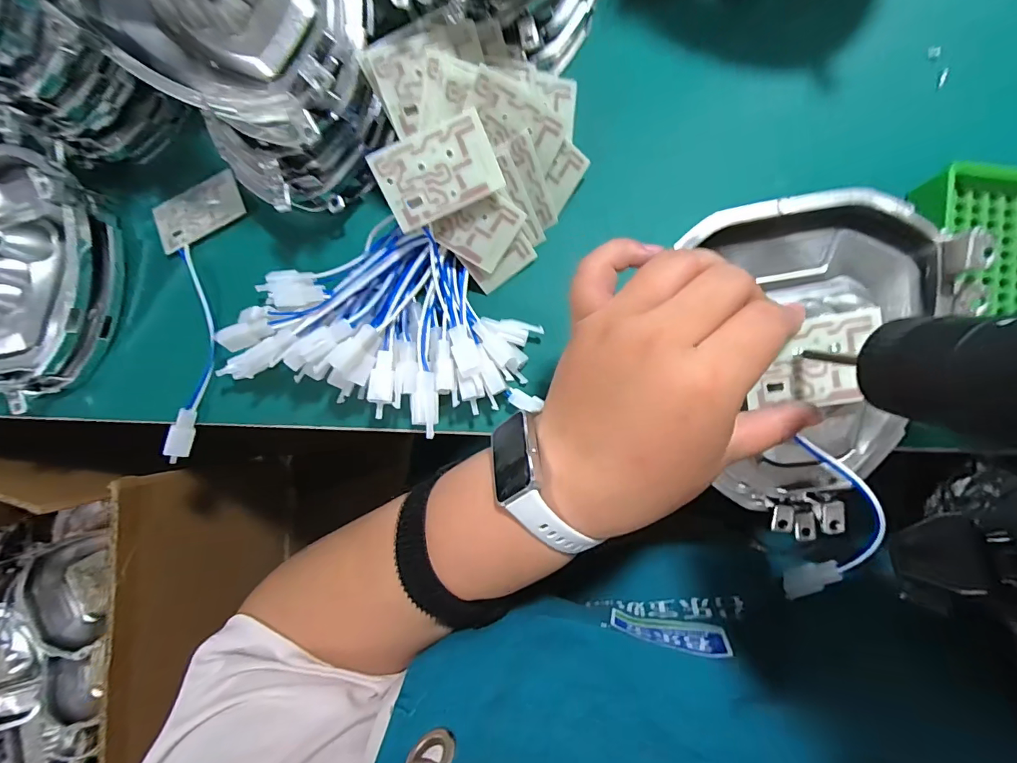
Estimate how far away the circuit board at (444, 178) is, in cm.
23.4
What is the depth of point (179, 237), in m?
0.286
